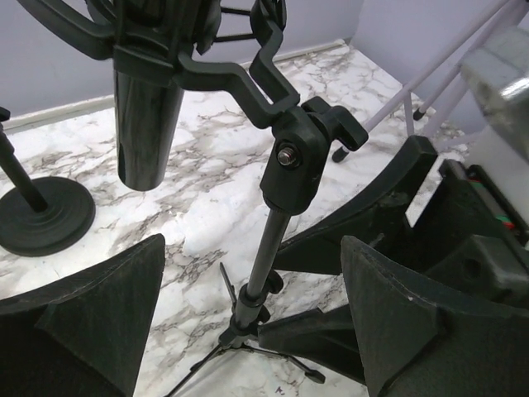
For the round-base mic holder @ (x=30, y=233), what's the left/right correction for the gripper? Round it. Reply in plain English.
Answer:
The side offset from the fingertips to the round-base mic holder @ (x=30, y=233) works out to 11 in left.
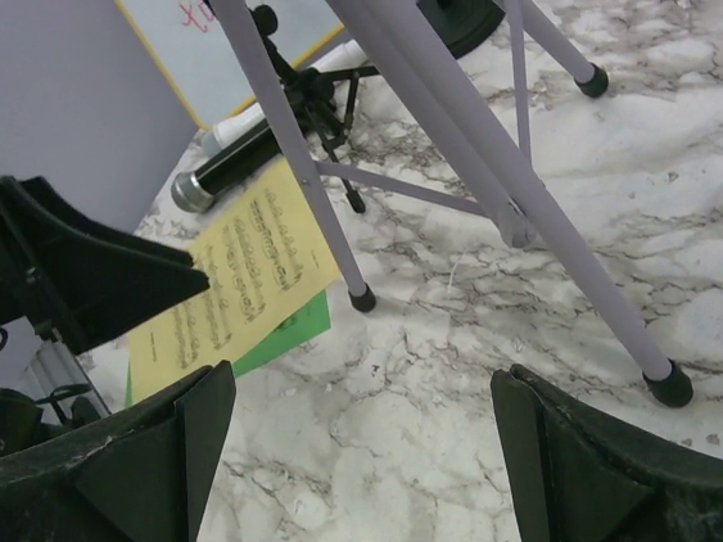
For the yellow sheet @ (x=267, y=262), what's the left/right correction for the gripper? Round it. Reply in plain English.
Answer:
The side offset from the fingertips to the yellow sheet @ (x=267, y=262) works out to 4 in left.
